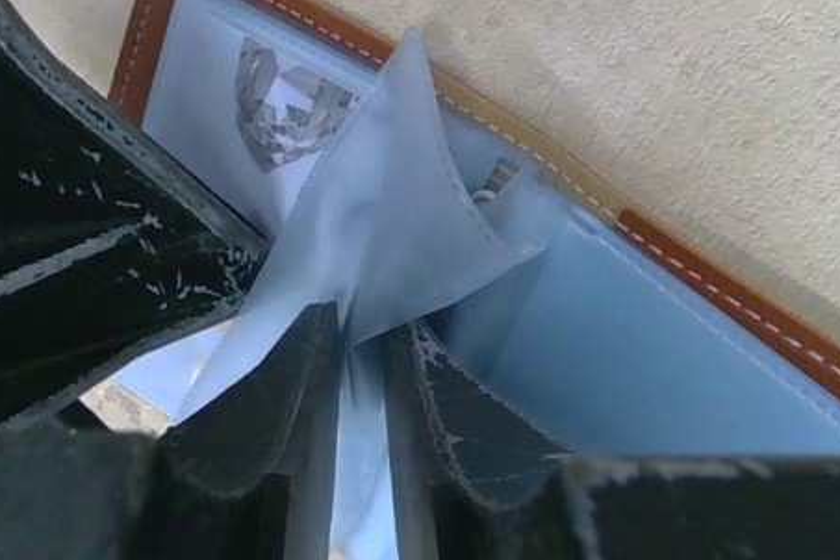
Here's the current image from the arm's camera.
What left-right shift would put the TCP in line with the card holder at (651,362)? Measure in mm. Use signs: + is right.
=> 44
